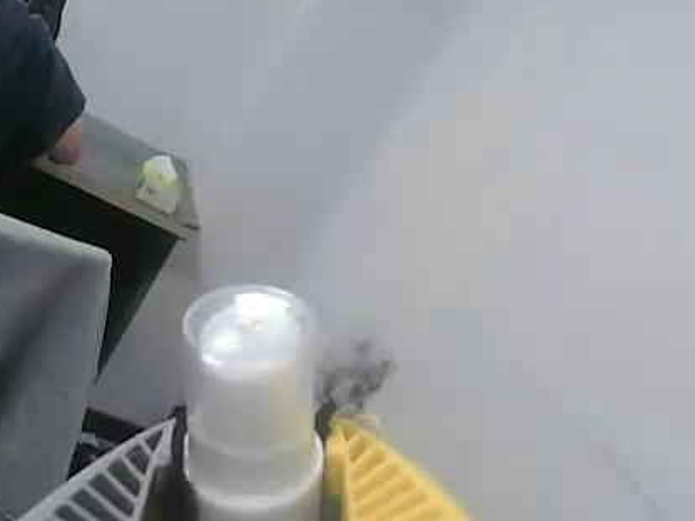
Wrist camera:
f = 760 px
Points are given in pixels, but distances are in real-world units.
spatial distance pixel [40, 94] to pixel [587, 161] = 0.804 m
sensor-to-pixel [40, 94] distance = 1.039 m
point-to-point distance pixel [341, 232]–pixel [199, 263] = 0.634 m
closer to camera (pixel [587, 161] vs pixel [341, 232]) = pixel [587, 161]
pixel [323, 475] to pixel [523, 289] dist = 1.074 m
